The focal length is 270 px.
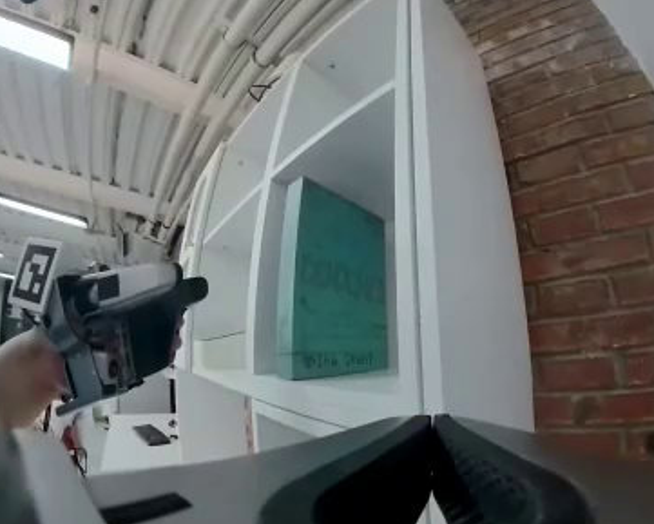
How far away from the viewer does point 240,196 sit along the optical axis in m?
0.869

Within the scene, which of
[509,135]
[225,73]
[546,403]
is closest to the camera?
[546,403]

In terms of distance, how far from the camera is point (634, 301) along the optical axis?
212 mm

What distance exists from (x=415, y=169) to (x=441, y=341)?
0.435 ft

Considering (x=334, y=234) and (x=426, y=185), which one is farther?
(x=334, y=234)

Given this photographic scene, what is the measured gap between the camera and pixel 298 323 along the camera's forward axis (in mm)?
320

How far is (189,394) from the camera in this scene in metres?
0.896

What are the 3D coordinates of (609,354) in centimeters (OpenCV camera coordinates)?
(37.5, 12.8, 22.8)

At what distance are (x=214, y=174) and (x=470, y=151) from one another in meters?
0.765

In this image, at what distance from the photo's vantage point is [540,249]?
1.131ft

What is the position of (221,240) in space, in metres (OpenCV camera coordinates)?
(-0.266, -0.055, 0.727)

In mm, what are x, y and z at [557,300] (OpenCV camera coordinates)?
(337, 54, 309)

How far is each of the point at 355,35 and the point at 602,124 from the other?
0.484 meters

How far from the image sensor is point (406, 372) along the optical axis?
169mm

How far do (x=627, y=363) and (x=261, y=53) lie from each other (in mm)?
1607

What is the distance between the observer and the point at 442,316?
16.6 centimetres

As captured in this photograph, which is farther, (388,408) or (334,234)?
(334,234)

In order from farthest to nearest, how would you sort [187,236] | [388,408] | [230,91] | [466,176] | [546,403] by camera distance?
[230,91] → [187,236] → [546,403] → [466,176] → [388,408]

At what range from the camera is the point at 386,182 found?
41.8 cm

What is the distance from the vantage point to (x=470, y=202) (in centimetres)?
23.6

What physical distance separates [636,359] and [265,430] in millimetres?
524

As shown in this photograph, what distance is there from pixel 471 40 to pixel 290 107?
1.775 feet

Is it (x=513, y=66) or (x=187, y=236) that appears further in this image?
(x=187, y=236)
